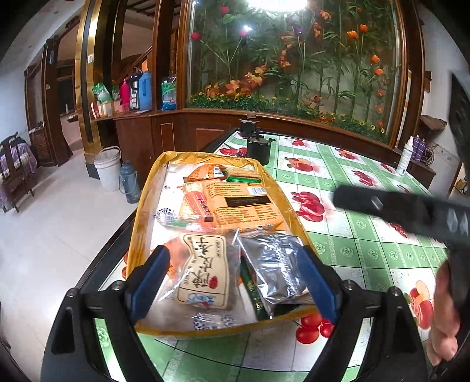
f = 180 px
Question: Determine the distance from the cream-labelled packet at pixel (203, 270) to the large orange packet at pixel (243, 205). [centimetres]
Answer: 9.9 cm

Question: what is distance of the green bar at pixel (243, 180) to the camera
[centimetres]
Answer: 25.1 cm

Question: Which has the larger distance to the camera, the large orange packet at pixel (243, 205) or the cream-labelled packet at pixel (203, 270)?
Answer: the large orange packet

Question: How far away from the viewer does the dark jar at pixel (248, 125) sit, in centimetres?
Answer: 60.1 cm

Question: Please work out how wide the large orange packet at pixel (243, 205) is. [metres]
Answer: 0.085 m

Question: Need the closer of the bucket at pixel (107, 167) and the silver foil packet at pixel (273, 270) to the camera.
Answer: the silver foil packet

